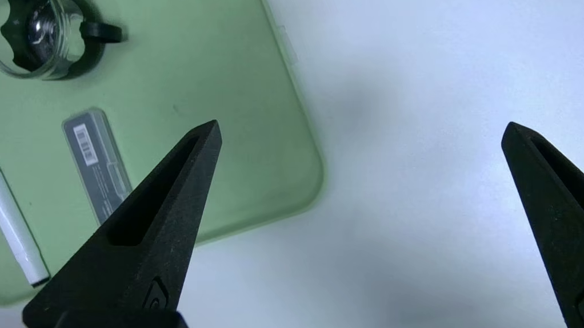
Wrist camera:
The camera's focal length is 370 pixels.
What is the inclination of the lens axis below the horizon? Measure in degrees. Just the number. 71
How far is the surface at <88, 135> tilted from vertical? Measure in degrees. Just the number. 87
